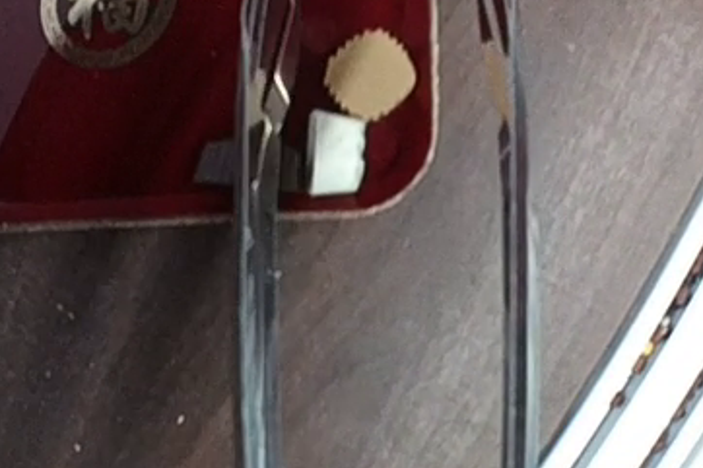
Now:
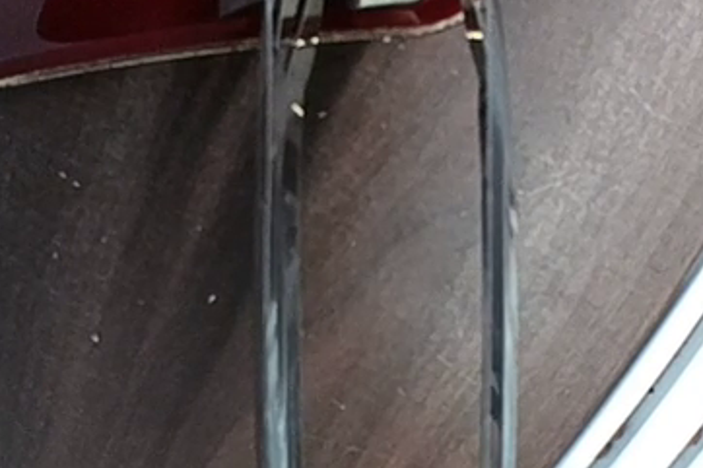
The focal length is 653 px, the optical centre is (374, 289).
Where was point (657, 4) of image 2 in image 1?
[547, 187]
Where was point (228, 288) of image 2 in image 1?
[195, 411]
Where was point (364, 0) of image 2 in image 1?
[314, 190]
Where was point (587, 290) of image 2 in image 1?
[490, 418]
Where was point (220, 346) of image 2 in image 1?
[185, 460]
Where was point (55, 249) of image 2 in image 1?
[48, 369]
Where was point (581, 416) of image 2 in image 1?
out of view
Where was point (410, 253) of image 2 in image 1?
[345, 388]
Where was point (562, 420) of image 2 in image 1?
out of view
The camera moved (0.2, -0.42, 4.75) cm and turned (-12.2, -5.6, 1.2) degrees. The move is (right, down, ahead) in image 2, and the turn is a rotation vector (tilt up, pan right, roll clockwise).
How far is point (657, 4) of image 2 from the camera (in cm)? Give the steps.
Match in image 1: (547, 187)
Lens distortion: too large to triangulate
Estimated depth ≈ 16.5 cm
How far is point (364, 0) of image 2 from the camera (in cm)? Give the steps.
Match in image 1: (314, 190)
Lens distortion: too large to triangulate
Estimated depth ≈ 14.6 cm
